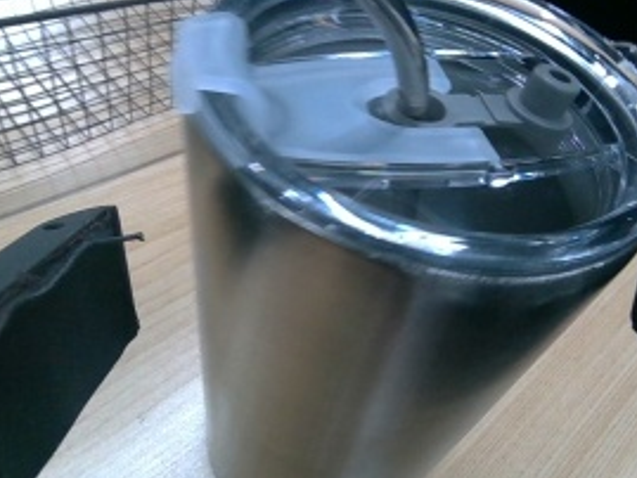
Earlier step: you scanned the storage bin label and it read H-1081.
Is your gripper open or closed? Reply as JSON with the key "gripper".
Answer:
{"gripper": "open"}
is the tumbler @ 382,304 further away than 0.03 metres from cam
Reply YES or NO.
Answer:
YES
Tell me how far it is between the straw @ 384,13 and the tumbler @ 382,304. Answer in m. Reply in plain English.
Answer:
The straight-line distance between the straw @ 384,13 and the tumbler @ 382,304 is 0.045 metres.
How far does pixel 110,450 lie from the point of view of this shot? Answer in m. Reply in plain English.
Answer:
Pixel 110,450 appears at a camera distance of 0.195 metres.
Is the straw @ 384,13 or pixel 138,17 the nearer one? Reply in plain English.
Answer:
Measured from the camera, the closer of the straw @ 384,13 and pixel 138,17 is the straw @ 384,13.
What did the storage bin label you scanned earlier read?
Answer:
It read H-1081.
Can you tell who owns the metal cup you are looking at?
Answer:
No, I can't tell from the photo who owns the cup.
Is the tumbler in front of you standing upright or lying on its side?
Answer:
The tumbler is standing upright.
